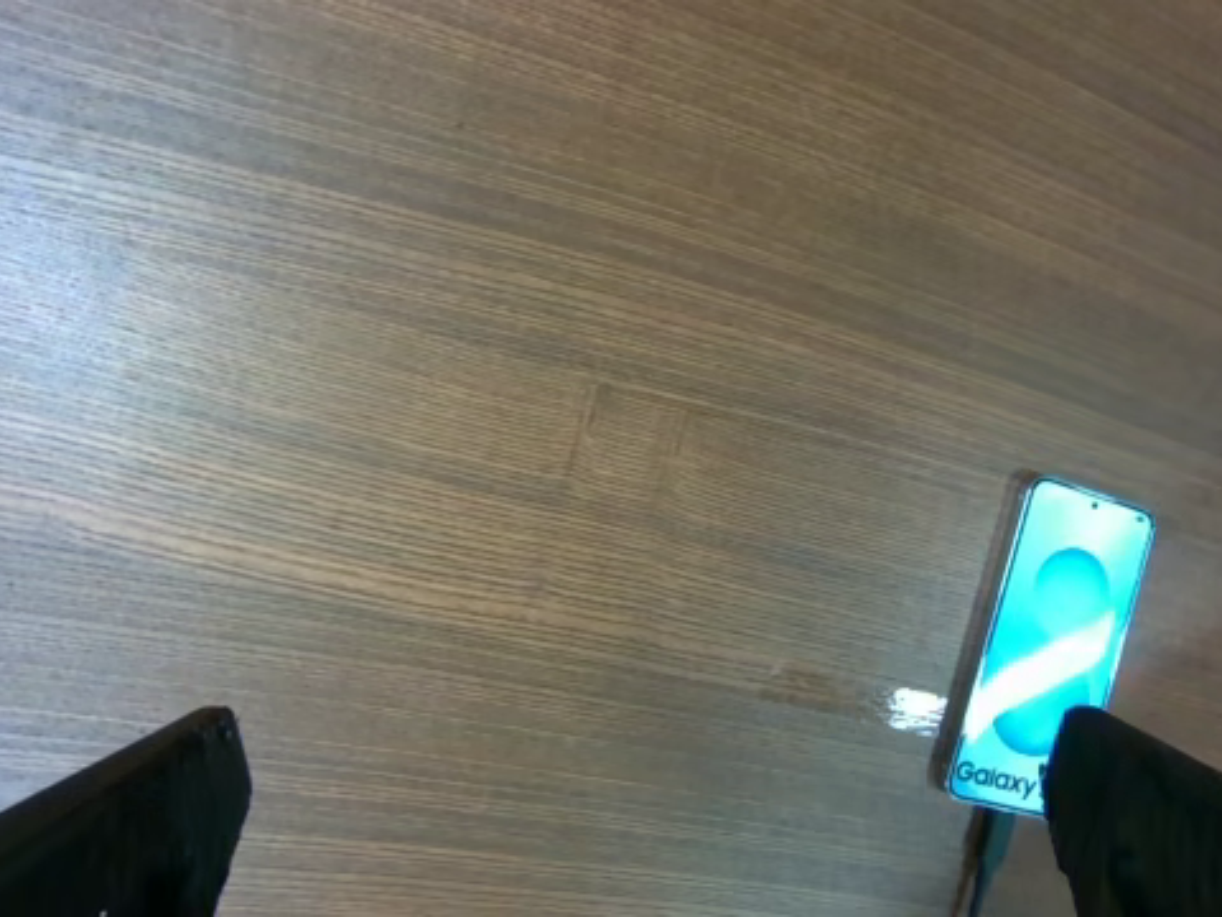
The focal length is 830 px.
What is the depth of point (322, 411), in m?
0.291
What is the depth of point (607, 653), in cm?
32.0
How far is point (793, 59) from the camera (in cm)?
33.1
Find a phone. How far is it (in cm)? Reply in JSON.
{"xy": [1078, 543], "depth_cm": 36.7}
